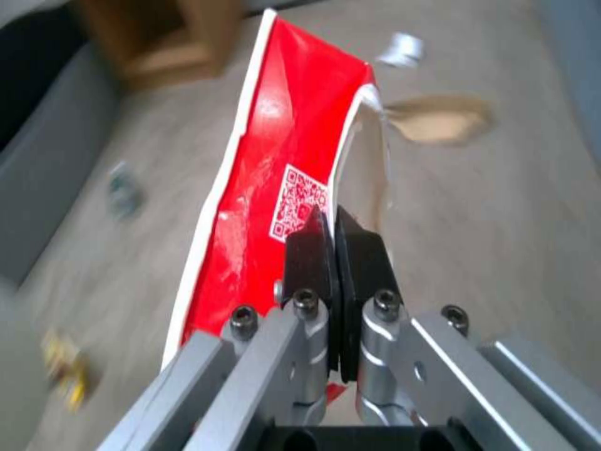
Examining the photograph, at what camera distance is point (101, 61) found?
0.972 m

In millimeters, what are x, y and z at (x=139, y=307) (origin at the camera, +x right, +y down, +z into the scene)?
(-366, 139, 673)

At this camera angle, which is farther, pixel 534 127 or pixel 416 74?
pixel 416 74

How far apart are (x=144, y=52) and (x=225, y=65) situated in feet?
1.112

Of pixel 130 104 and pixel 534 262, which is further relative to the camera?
pixel 130 104

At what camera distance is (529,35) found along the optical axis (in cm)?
80.5

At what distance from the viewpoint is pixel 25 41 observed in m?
0.757

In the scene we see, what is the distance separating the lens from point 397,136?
0.736 meters

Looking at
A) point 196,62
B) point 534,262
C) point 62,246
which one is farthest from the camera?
point 196,62

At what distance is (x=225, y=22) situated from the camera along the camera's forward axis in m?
1.040

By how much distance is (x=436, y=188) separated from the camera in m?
0.636

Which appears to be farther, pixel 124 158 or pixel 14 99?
pixel 124 158

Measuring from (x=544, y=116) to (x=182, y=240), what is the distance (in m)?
0.848

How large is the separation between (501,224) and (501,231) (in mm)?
12

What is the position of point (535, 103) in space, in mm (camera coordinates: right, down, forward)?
(523, -203, 685)

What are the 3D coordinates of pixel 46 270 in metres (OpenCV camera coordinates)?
(-0.663, 0.090, 0.772)

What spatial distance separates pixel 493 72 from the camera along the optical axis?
0.767 metres

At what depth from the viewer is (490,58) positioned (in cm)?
79.6

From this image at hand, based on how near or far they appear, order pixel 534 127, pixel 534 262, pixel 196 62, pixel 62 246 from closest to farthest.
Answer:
pixel 534 262 → pixel 534 127 → pixel 62 246 → pixel 196 62

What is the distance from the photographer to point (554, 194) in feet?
1.855

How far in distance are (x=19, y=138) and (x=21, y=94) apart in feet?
0.271

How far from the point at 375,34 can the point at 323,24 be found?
205 mm

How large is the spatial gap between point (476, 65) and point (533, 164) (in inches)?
11.47
